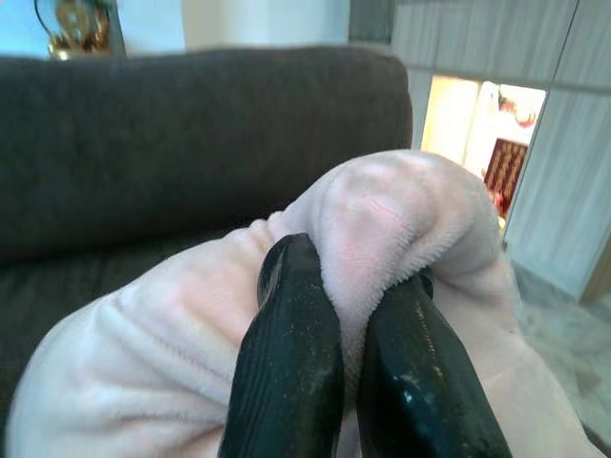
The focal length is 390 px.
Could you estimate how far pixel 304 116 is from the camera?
0.488 metres

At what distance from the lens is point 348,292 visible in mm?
63

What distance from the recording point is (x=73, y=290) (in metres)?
0.432

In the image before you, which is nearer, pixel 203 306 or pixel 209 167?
pixel 203 306

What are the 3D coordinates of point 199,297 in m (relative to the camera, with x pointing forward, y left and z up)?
(0.100, 0.029, -0.019)

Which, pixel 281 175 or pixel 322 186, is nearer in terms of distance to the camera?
pixel 322 186

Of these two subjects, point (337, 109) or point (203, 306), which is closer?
point (203, 306)

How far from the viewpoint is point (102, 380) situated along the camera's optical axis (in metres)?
0.098

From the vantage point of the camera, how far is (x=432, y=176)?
80 mm

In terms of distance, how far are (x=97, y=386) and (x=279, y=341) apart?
0.068 m

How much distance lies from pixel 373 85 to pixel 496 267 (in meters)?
0.484

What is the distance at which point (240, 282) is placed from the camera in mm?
104

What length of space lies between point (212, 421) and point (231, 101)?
0.412 metres

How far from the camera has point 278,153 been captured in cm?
48.1

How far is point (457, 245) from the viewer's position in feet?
0.270

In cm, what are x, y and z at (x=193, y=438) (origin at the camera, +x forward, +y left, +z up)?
(8.8, 2.7, -5.0)

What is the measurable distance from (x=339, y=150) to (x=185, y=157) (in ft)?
0.664

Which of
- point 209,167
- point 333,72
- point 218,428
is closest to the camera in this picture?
point 218,428

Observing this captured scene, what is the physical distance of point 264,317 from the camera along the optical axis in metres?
0.062

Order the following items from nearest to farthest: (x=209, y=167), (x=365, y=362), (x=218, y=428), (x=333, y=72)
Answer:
(x=365, y=362) < (x=218, y=428) < (x=209, y=167) < (x=333, y=72)

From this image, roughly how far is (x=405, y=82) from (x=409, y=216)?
0.579 m

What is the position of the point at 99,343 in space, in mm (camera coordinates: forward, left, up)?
(105, 58, -33)

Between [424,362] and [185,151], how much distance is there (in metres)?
0.419
